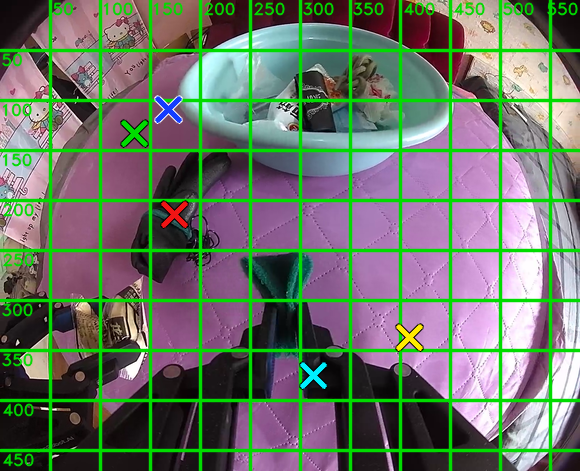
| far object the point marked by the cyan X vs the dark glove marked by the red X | the dark glove marked by the red X |
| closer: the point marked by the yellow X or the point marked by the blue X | the point marked by the yellow X |
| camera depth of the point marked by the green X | 266 mm |
